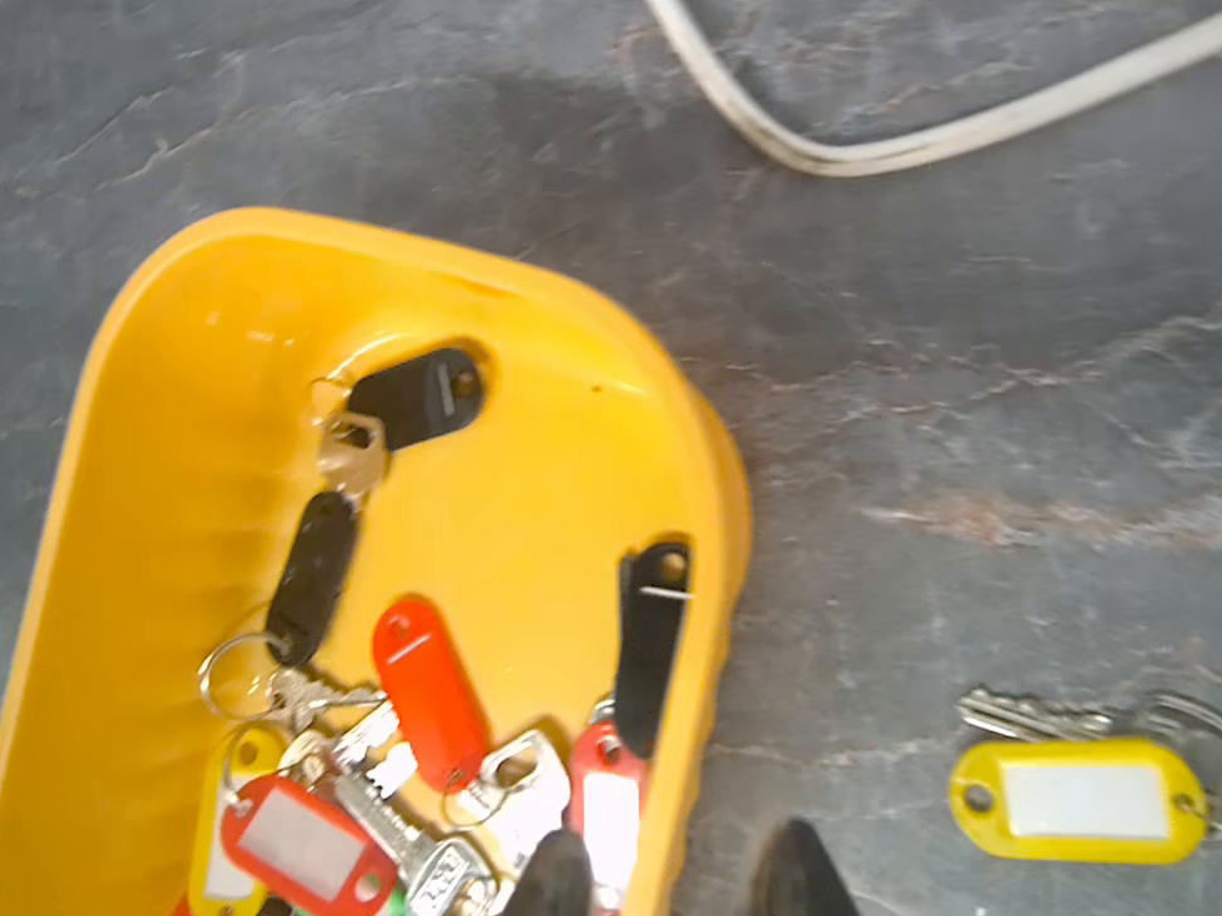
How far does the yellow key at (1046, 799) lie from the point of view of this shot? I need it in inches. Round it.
Estimated at 7 in.

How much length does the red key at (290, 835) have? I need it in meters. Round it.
Roughly 0.05 m.

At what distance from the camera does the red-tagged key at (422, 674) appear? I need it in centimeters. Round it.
23 cm from the camera.

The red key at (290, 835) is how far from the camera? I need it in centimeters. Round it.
I'd estimate 23 cm.

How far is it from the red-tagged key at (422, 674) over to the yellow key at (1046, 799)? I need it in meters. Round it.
The distance is about 0.16 m.

